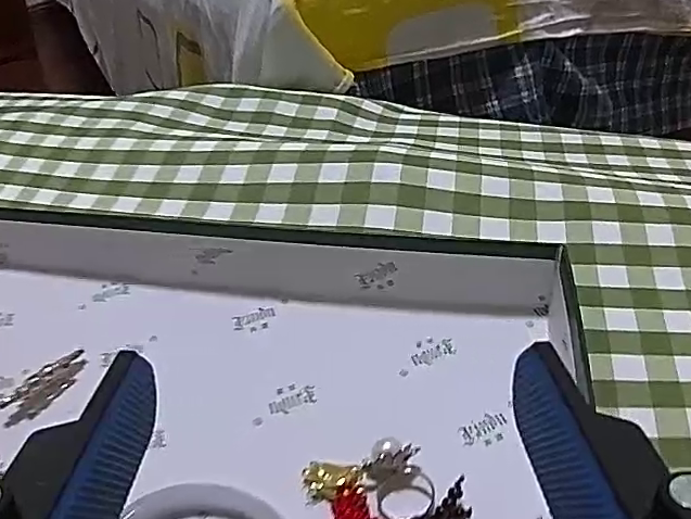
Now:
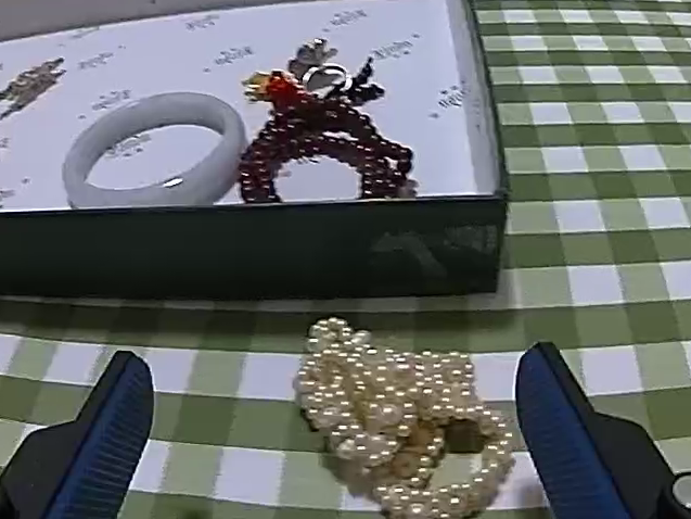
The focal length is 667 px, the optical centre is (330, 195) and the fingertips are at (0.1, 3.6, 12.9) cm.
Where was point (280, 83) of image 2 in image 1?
[351, 506]
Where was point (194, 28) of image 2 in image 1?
[243, 330]
